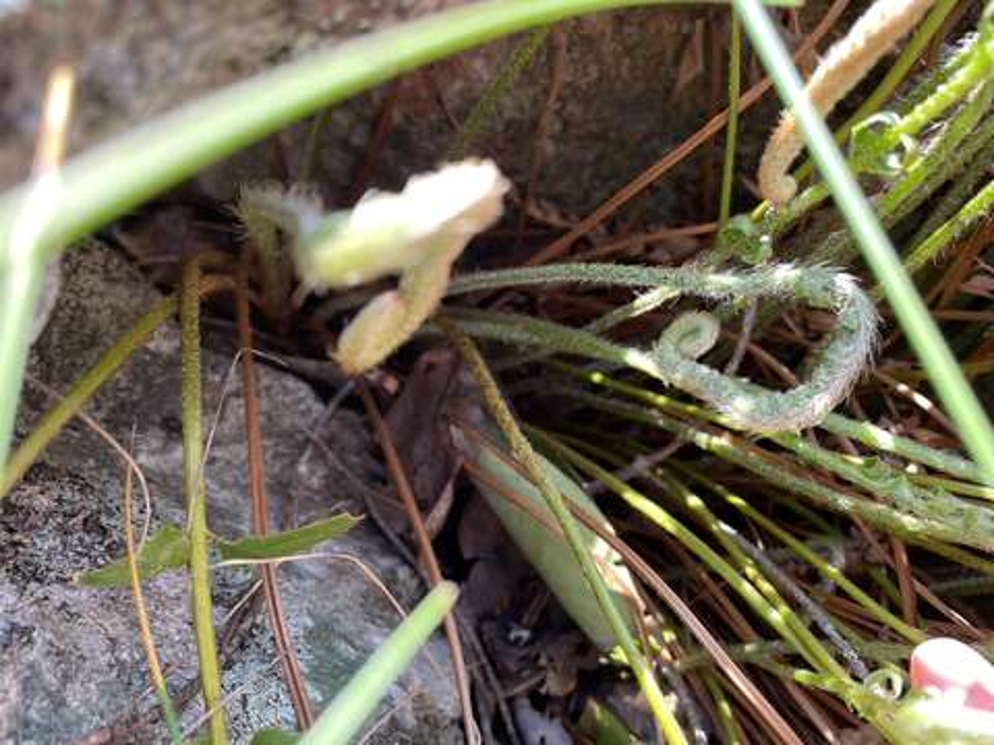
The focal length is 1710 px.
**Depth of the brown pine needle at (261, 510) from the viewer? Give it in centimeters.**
Roughly 19.5 centimeters from the viewpoint.

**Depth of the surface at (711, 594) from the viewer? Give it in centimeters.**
Roughly 22.5 centimeters from the viewpoint.

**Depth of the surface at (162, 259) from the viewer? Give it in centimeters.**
Roughly 22.6 centimeters from the viewpoint.

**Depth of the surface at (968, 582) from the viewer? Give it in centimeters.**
Roughly 22.1 centimeters from the viewpoint.

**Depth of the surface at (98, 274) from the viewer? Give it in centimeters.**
Roughly 21.2 centimeters from the viewpoint.

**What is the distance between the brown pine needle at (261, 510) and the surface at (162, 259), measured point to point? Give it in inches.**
Somewhere around 1.8 inches.

